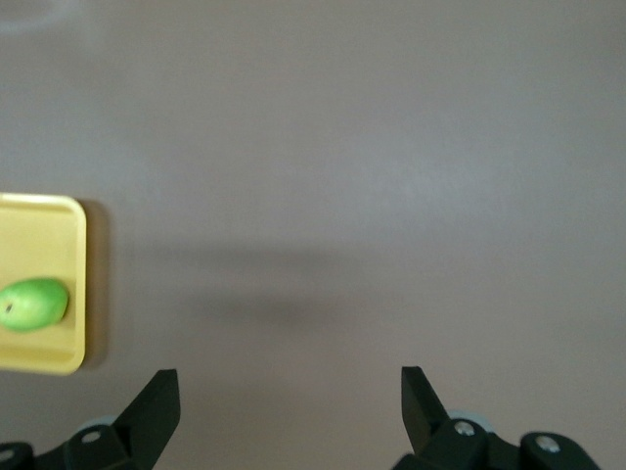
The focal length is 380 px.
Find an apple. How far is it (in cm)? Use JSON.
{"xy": [33, 304], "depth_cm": 51.8}
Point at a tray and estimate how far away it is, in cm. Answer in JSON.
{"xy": [76, 255], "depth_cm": 54.0}
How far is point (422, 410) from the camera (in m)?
0.117
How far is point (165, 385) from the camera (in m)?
0.135
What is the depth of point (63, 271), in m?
0.576
